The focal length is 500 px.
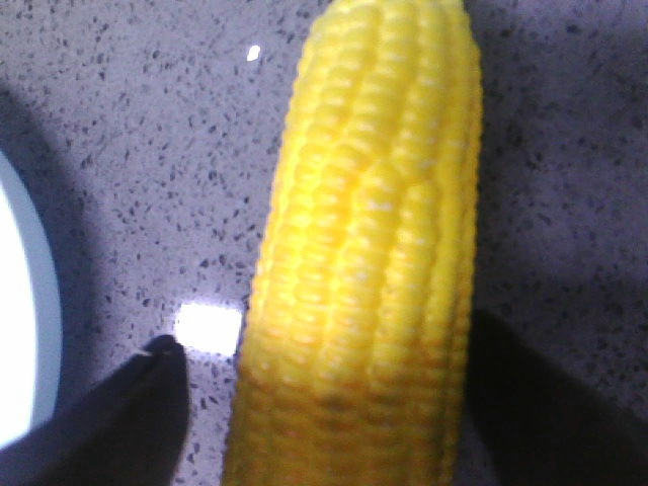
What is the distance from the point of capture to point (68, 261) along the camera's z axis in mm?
159

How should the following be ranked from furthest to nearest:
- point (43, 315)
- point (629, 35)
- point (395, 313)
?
point (43, 315)
point (629, 35)
point (395, 313)

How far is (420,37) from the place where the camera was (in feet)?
0.315

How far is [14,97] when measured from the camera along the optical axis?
16.4 cm

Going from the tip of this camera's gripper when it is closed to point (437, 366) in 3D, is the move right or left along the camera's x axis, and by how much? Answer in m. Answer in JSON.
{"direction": "right", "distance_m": 0.018}

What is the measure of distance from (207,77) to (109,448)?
0.347ft

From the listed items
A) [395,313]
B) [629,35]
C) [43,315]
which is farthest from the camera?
[43,315]

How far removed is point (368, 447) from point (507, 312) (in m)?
0.058

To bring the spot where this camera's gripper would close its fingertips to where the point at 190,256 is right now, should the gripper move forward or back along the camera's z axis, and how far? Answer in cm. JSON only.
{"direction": "forward", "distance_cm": 3.2}

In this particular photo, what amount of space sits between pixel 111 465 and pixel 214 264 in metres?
0.072

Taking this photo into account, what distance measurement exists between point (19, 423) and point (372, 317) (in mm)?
113

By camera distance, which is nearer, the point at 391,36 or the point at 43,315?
the point at 391,36

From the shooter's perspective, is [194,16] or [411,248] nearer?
[411,248]

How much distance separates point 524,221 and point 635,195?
1.01 inches

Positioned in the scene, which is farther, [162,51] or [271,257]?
[162,51]

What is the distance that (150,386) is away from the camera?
0.094 m

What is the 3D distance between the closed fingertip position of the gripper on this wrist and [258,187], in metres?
0.056

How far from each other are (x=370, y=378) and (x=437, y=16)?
70 millimetres

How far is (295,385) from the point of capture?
9.2 cm

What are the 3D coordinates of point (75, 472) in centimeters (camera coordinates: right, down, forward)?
(-3.3, 3.3, 6.8)

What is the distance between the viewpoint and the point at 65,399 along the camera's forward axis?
0.158m

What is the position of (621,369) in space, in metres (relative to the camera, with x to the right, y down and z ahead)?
(0.072, 0.033, 0.121)

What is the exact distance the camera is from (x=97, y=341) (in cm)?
15.6

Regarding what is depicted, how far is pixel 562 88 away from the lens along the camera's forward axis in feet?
0.414

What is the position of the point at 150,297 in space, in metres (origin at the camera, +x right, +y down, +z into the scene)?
(-0.051, 0.020, 0.151)

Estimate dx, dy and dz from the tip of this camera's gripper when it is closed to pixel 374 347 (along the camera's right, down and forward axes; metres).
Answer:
(0.007, -0.011, -0.027)

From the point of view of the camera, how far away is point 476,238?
0.130 m
